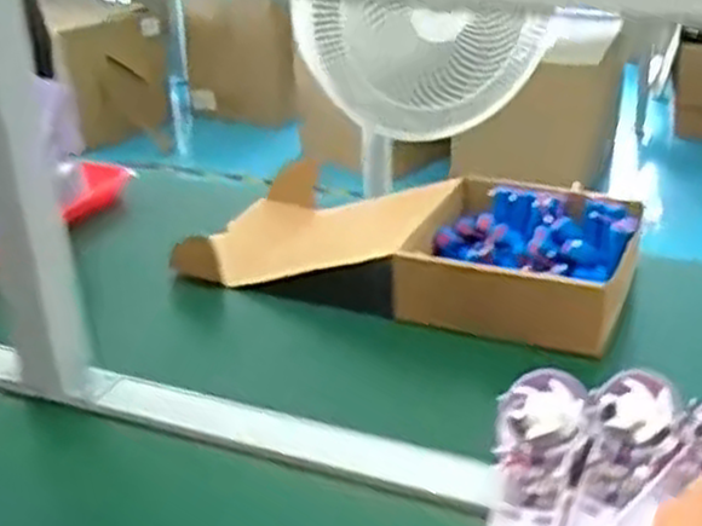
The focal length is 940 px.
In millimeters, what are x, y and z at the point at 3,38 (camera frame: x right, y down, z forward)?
(-248, -161, 685)

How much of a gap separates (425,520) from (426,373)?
16.5cm

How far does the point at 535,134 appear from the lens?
2.702 m

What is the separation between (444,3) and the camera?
111.9cm

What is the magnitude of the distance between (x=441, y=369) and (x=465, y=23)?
434mm

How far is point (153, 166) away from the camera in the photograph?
9.265ft

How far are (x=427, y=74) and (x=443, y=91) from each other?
32 mm

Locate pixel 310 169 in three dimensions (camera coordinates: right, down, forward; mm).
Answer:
(-45, -104, 1047)

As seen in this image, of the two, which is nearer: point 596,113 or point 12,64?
point 12,64

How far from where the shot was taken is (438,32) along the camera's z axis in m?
1.139

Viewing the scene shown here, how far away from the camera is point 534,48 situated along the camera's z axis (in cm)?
117.7

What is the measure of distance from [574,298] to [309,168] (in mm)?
368

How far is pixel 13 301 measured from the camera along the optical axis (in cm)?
79.0

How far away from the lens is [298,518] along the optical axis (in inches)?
33.84

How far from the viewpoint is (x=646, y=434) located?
63.5 centimetres

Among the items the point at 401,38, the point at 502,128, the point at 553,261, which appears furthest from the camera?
the point at 502,128

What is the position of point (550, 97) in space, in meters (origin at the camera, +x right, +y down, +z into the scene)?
(0.568, -0.473, 2.639)

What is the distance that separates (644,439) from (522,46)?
2.184 ft

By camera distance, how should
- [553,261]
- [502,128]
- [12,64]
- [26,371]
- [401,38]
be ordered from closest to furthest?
[12,64] < [26,371] < [553,261] < [401,38] < [502,128]

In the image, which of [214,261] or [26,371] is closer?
[26,371]

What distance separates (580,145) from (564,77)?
272 millimetres

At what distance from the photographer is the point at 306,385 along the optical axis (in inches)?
38.34

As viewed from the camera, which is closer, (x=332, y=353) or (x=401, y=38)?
(x=332, y=353)
